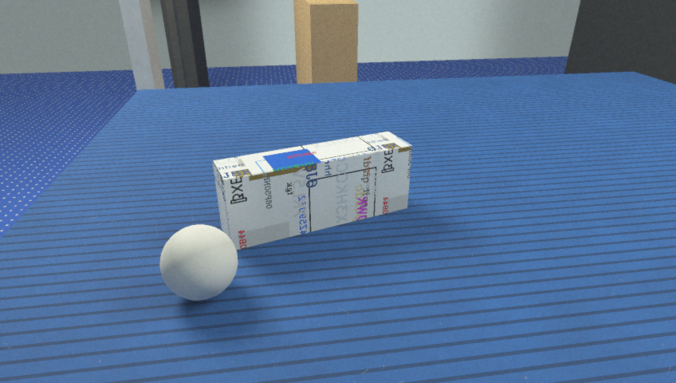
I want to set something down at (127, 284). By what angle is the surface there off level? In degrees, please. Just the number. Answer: 0
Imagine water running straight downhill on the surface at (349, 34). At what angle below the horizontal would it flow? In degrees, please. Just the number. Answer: 90
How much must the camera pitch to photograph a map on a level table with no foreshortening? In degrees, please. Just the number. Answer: 63
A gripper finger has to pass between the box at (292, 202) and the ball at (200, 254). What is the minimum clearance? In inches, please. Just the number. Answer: 1.1
